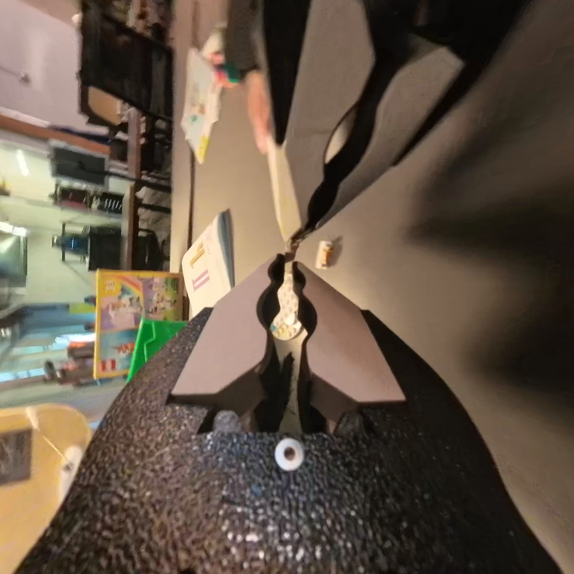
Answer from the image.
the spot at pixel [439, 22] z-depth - 7.8 centimetres
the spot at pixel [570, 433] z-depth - 9.0 centimetres
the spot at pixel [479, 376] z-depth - 11.2 centimetres
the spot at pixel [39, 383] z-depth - 444.6 centimetres
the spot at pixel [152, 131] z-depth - 184.0 centimetres
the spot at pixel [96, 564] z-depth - 3.7 centimetres
